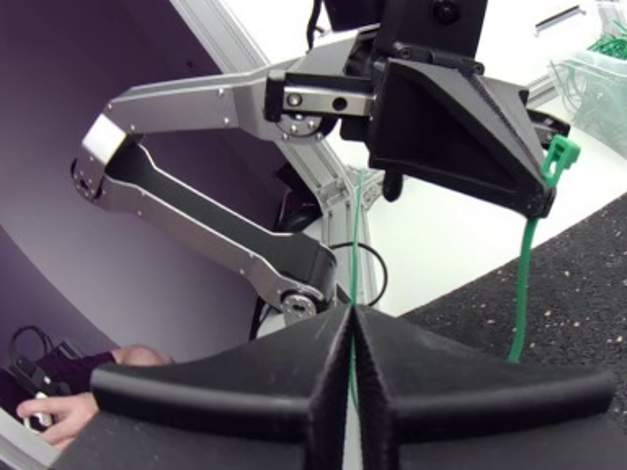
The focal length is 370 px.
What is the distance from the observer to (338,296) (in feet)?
1.496

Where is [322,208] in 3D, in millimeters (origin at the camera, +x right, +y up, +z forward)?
(18, 53, 736)

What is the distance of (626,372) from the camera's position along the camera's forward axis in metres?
0.216

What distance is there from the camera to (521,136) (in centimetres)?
10.9

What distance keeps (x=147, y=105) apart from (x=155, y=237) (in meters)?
1.439

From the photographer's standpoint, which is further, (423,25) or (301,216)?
(301,216)

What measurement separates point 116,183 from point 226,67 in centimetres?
37.8

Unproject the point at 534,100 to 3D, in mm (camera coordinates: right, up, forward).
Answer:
(437, 268, 610)

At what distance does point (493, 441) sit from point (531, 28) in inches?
31.08

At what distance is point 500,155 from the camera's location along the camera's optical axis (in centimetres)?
10.4

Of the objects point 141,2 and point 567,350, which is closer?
point 567,350

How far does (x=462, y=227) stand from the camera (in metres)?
0.516

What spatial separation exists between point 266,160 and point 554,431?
307.7 centimetres

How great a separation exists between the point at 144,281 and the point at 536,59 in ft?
5.040

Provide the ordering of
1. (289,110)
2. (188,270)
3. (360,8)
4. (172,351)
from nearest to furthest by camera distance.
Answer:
(289,110) → (360,8) → (172,351) → (188,270)

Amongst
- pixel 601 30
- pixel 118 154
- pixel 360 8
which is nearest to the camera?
pixel 360 8

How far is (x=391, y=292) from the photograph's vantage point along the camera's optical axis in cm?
51.4

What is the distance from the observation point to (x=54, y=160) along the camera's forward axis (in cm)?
124.4

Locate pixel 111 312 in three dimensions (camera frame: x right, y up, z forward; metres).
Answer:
(-0.759, -0.294, 1.225)

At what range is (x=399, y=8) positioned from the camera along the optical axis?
15.8 cm

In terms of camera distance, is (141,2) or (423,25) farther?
(141,2)

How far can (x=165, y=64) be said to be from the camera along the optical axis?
242.6cm

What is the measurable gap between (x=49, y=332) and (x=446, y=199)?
1.444 meters
